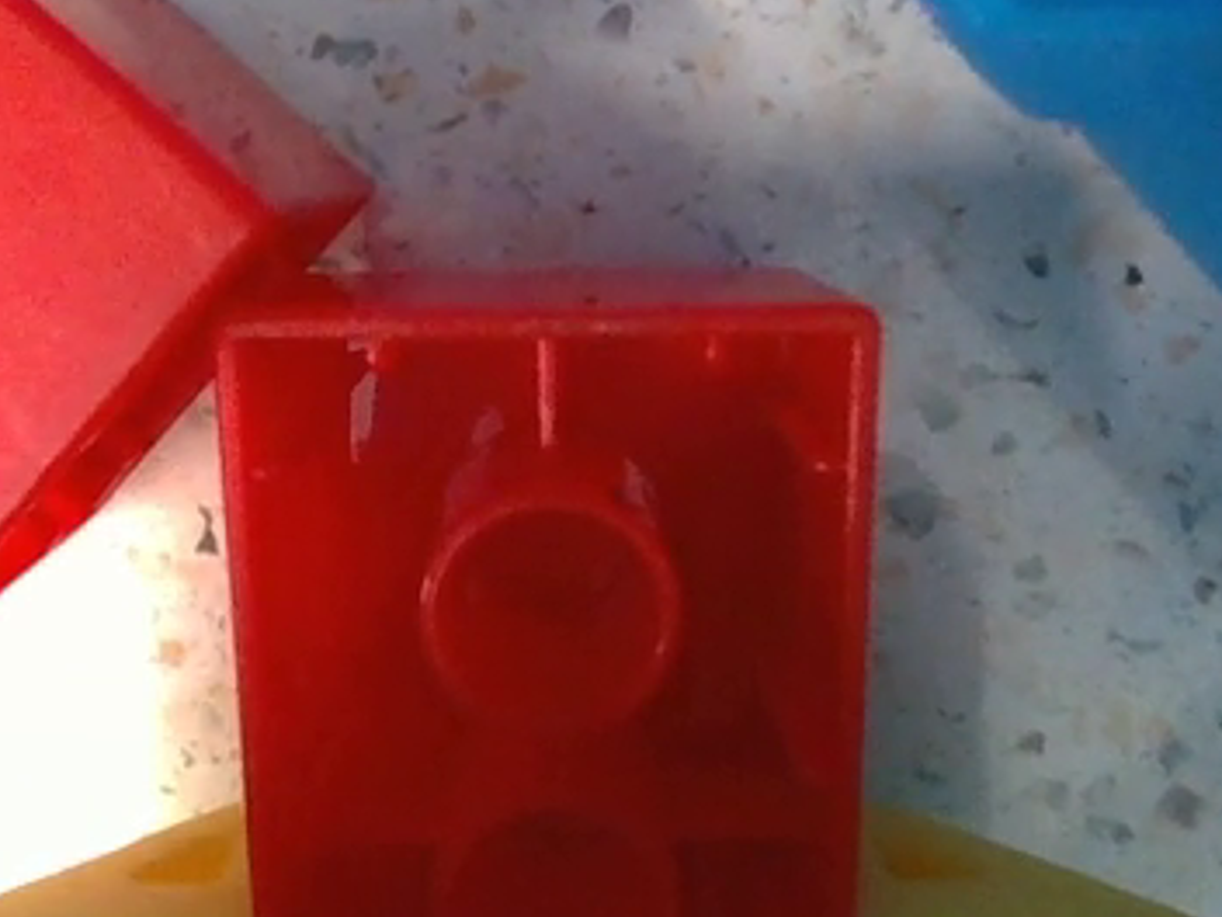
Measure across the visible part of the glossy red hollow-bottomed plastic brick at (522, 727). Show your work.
True size ≈ 3.0 cm
Edges: (244, 727), (859, 727)
Apparent size = 859 - 244 = 615 px
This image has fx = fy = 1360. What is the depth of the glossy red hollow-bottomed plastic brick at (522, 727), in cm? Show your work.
Distance = focal length · true size / apparent size = 1360 · 3.0 / 615 = 6.6 cm
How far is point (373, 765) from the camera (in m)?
0.07
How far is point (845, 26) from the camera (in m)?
0.09
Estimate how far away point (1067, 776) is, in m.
0.09
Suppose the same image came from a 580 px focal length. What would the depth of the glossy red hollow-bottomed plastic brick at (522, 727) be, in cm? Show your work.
Distance = focal length · true size / apparent size = 580 · 3.0 / 615 = 2.8 cm
